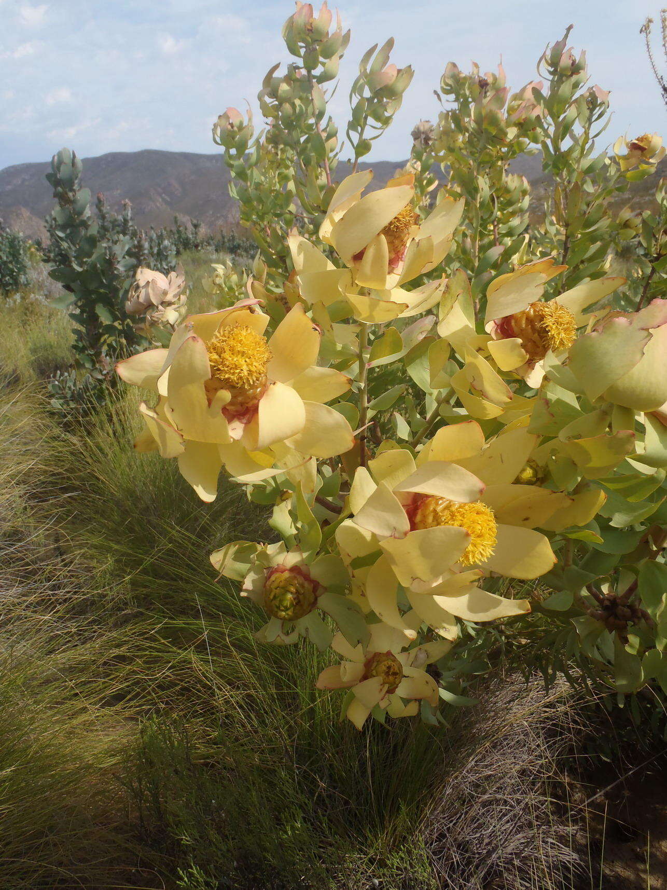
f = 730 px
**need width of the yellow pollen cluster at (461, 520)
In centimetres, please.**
about 4.0 cm

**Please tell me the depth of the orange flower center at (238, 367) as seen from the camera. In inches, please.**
about 14.0 in

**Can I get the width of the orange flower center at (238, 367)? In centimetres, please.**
about 2.8 cm

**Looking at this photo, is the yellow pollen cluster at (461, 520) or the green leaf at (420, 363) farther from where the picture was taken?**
the green leaf

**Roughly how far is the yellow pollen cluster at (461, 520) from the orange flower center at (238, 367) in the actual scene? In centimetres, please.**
about 13.0 cm

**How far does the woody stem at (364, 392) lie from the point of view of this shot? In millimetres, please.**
about 461 mm

